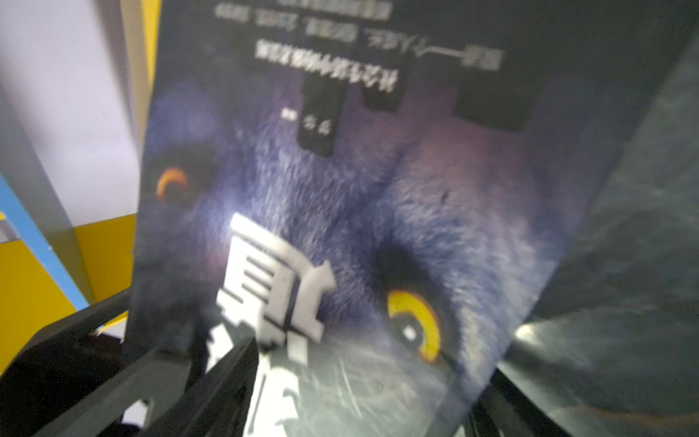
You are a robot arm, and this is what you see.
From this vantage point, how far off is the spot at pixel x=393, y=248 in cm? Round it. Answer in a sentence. The spot at pixel x=393, y=248 is at a depth of 7 centimeters.
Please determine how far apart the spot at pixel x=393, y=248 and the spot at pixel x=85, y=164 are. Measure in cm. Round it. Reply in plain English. Straight-line distance, the spot at pixel x=393, y=248 to the spot at pixel x=85, y=164: 78 centimeters.
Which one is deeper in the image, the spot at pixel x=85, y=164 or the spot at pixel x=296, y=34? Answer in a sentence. Depth comparison of the spot at pixel x=296, y=34 and the spot at pixel x=85, y=164: the farther is the spot at pixel x=85, y=164.
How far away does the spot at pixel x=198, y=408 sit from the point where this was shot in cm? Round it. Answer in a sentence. Looking through the camera, the spot at pixel x=198, y=408 is about 6 centimeters away.
